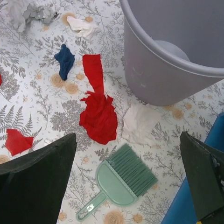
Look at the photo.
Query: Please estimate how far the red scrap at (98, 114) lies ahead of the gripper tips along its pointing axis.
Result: approx. 19.9 centimeters
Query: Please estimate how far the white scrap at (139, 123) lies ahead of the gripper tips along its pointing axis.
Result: approx. 19.4 centimeters
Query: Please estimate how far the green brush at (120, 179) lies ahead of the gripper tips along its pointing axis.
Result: approx. 7.8 centimeters
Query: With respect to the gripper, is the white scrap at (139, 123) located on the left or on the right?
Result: right
